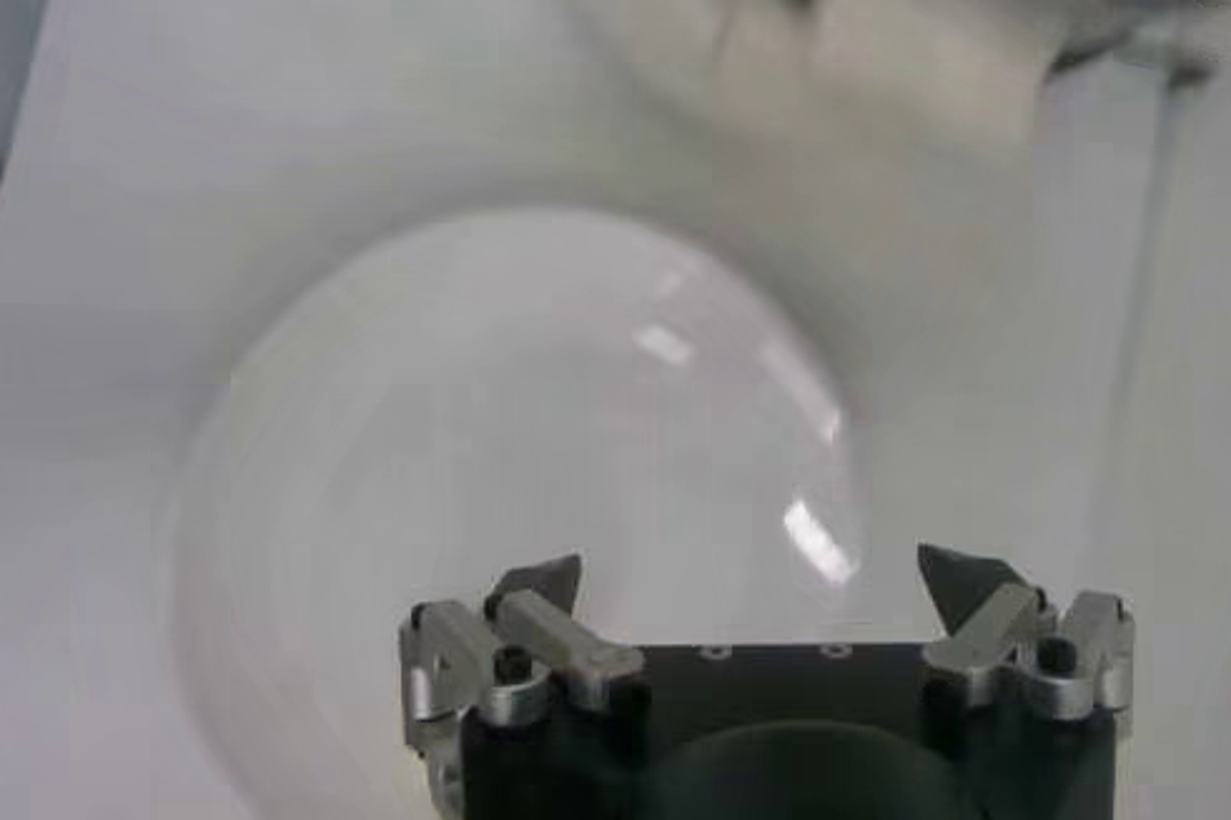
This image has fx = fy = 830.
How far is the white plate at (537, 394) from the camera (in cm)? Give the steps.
True size: about 29.8 cm
Edges: (174, 642), (800, 345)
Size in pixels = sqrt((800 - 174)^2 + (642 - 345)^2) = 693 px
Distance from the camera = focal length * true size / size in pixels = 830 * 29.8 / 693 = 35.7 cm
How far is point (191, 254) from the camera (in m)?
0.34
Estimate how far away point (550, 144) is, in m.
0.40
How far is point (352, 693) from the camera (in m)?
0.36
